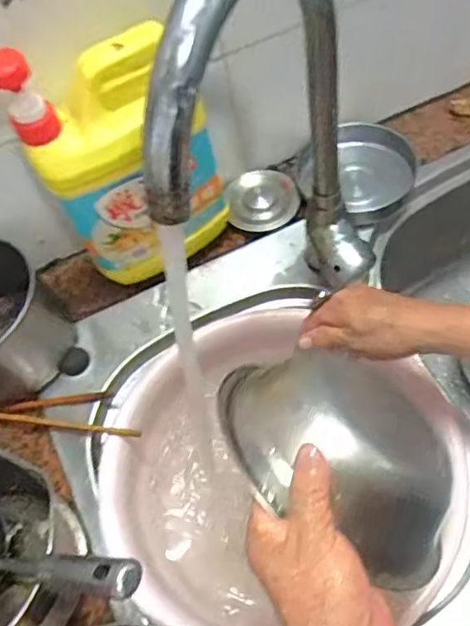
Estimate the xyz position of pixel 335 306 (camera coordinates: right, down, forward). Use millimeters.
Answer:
(81, -4, 452)

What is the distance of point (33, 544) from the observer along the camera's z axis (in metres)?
0.50

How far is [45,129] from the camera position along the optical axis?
0.48 m

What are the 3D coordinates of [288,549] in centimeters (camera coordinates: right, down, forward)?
(2.7, 11.8, 27.2)

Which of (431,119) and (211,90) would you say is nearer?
(211,90)

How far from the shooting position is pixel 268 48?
1.834 ft

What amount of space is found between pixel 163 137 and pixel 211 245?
1.198 ft

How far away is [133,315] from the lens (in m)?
0.61

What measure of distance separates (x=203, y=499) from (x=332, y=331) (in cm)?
22.5

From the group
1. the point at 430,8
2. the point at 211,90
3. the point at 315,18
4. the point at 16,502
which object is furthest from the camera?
the point at 430,8

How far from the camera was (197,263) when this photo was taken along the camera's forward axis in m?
0.64

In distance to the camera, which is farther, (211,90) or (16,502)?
(211,90)

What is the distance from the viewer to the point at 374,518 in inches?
11.98

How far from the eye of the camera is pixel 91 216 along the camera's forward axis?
1.784ft

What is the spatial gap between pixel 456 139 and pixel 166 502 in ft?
1.74

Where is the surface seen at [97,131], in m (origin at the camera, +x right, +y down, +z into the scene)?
(-0.108, -0.144, 0.492)

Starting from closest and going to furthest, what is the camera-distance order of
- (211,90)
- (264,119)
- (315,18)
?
(315,18) < (211,90) < (264,119)

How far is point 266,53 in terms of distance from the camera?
1.855ft

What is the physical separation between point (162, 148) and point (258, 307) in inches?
12.86

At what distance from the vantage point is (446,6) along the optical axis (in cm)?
81.9

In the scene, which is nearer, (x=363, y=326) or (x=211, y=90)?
(x=363, y=326)

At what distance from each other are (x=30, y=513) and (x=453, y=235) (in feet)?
1.96

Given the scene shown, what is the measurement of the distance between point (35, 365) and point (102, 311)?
88mm
